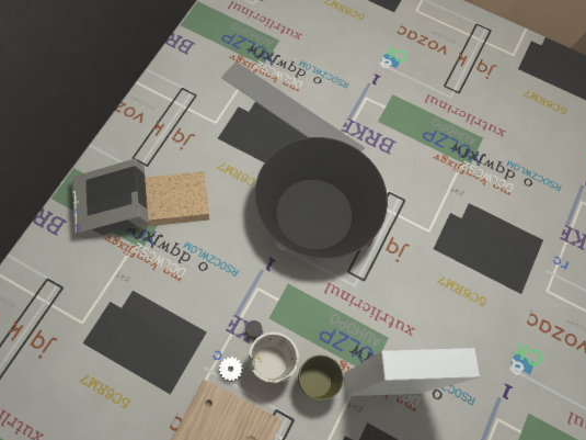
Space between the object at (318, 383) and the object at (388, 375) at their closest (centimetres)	1.0 centimetres
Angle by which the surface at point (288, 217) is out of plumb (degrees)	90°
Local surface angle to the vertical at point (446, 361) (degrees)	90°
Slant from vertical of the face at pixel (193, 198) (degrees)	90°
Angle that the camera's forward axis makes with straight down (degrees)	24°
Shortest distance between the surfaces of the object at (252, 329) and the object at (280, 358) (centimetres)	1.0 centimetres
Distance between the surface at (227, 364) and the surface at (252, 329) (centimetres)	4.8 centimetres
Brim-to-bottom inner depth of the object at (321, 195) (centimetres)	5.1 centimetres
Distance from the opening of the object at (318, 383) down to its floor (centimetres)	3.8 centimetres
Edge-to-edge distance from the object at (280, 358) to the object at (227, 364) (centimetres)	1.1 centimetres
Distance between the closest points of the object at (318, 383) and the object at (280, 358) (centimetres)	0.4 centimetres
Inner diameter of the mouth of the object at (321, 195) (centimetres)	15.0 centimetres
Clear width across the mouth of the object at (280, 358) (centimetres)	4.8 centimetres
